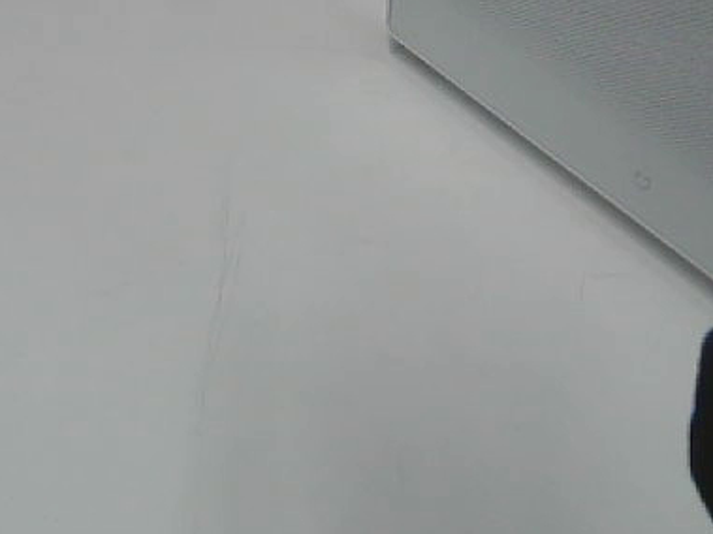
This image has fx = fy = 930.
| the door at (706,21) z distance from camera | 329 millimeters |
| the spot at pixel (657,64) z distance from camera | 359 millimeters |
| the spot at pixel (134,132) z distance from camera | 497 millimeters |
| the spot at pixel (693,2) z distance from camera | 330 millimeters |
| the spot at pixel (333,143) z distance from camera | 496 millimeters |
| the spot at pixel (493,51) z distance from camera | 448 millimeters |
